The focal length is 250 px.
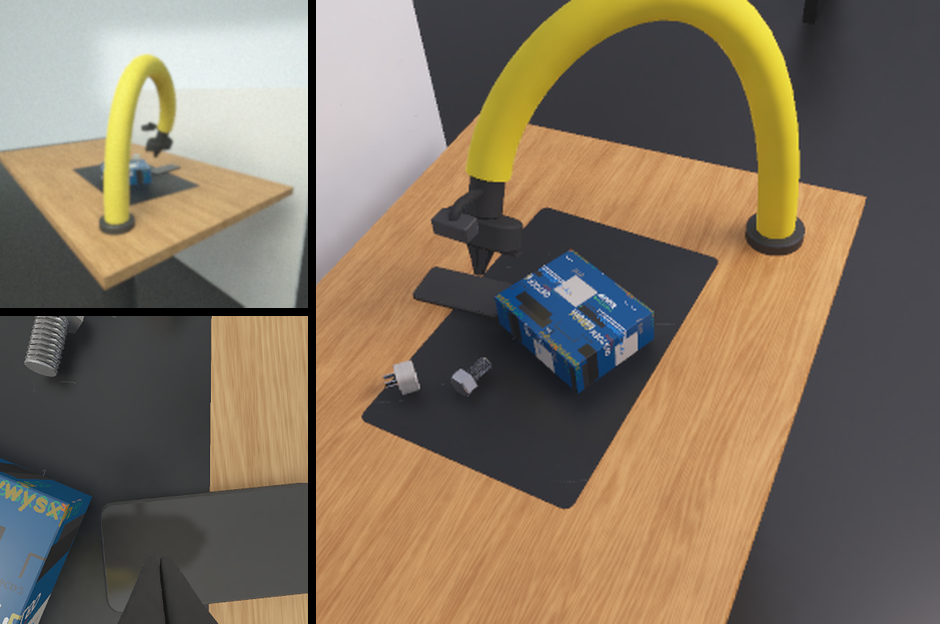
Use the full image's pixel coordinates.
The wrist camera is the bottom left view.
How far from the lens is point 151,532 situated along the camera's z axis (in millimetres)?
155

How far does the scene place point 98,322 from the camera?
16.7 centimetres

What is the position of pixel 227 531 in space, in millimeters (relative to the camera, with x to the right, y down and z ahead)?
(46, 38, 158)

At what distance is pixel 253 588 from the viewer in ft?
0.517

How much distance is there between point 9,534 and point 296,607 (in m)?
0.178

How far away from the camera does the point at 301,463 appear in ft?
0.566

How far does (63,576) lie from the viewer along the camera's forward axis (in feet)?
0.517

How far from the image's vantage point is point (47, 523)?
0.105 meters

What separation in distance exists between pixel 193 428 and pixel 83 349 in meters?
0.092

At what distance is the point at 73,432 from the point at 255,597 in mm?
156

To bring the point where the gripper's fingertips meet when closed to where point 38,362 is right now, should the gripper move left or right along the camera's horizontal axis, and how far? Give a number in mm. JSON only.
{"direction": "left", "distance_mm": 68}

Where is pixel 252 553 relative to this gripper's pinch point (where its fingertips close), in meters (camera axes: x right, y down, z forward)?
(0.059, 0.013, 0.056)

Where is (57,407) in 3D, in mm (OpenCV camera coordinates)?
(-65, -42, 163)

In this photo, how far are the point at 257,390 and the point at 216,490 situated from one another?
7.3 centimetres

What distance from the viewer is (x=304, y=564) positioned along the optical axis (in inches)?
6.32

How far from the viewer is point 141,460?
6.49 inches

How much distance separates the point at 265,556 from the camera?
0.522ft

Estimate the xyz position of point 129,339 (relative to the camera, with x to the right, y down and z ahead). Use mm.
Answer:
(-17, -89, 168)

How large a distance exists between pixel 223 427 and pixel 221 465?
0.026 metres

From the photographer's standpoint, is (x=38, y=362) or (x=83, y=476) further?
(x=83, y=476)

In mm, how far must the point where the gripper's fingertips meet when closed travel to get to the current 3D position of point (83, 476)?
85

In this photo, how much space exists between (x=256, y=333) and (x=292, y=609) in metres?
0.186
